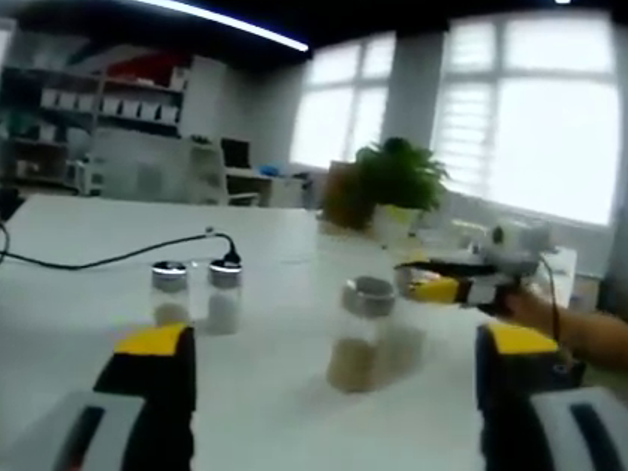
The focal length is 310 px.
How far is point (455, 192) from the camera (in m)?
2.602
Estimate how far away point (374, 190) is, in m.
1.129
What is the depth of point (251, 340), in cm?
36.2
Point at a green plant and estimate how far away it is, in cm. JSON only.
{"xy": [396, 172], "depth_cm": 108.9}
